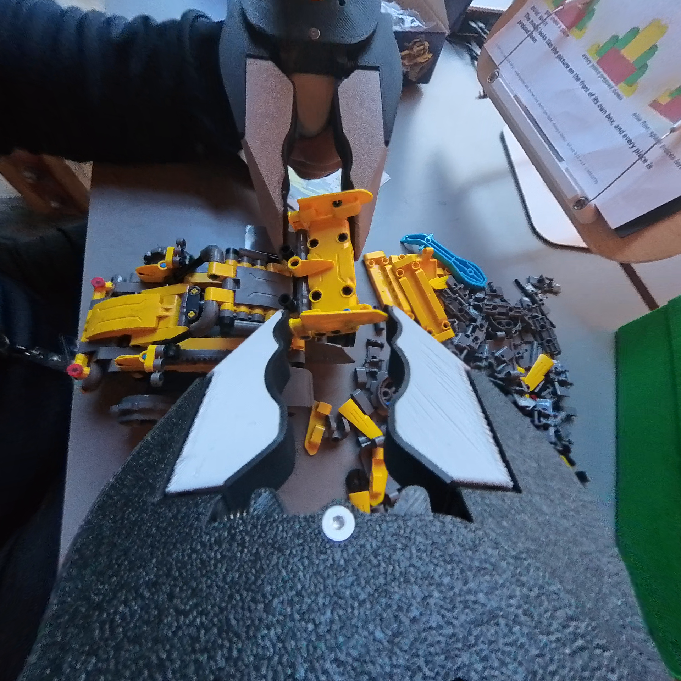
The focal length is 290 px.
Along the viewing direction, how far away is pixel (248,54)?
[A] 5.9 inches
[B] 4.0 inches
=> [A]
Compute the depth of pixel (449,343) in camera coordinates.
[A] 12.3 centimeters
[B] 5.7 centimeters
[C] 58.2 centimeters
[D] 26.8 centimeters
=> [D]
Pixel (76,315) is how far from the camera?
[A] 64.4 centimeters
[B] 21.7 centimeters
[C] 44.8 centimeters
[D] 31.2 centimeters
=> [D]
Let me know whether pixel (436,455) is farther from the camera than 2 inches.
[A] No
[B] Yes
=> [B]
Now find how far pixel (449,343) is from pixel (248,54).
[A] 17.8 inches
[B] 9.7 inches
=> [B]
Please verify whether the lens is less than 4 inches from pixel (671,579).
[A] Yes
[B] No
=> [B]
